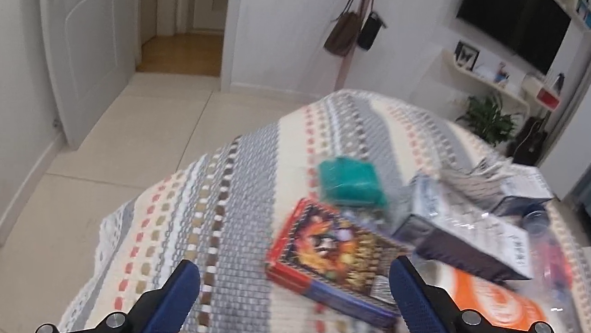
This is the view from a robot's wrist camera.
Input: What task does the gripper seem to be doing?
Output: It seems to be reaching towards the items on the striped cloth, perhaps to pick one up.
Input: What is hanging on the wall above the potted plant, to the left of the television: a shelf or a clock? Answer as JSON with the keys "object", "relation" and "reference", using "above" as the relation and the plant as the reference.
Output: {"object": "shelf", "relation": "above", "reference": "potted plant"}
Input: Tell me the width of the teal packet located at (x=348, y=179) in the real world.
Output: About 1.9 inches
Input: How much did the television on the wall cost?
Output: I can't tell the television's price from the photo.
